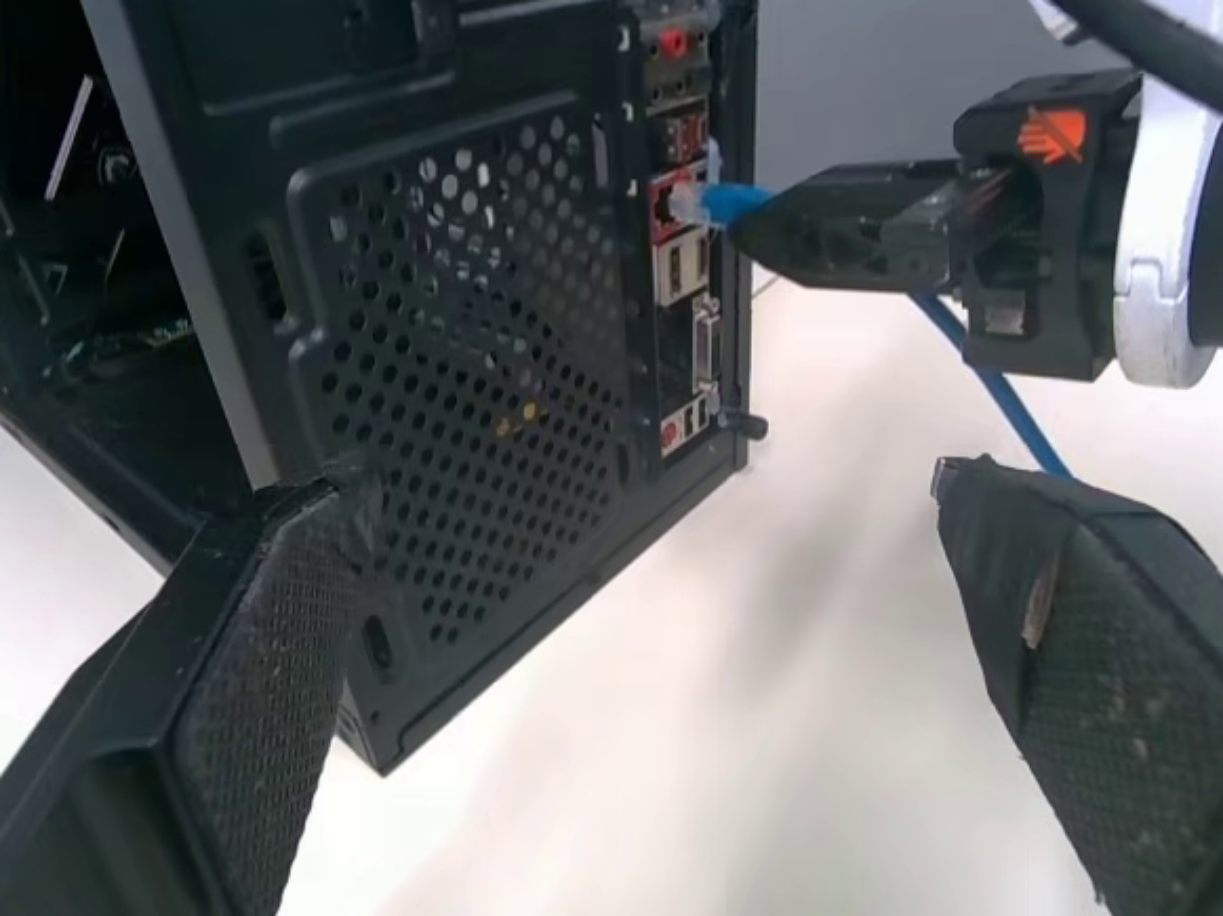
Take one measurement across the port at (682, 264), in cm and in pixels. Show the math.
True span ~ 2.0 cm
Edge pixels: (682, 236), (682, 297)
Span in pixels = 297 - 236 = 61 px
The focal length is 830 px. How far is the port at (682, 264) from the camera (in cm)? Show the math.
Depth = focal length * true span / span in pixels = 830 * 2.0 / 61 = 27.2 cm
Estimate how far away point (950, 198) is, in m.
0.164
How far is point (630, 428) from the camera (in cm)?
27.7
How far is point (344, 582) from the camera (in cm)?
9.2
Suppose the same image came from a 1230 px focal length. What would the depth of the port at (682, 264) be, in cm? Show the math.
Depth = focal length * true span / span in pixels = 1230 * 2.0 / 61 = 40.3 cm
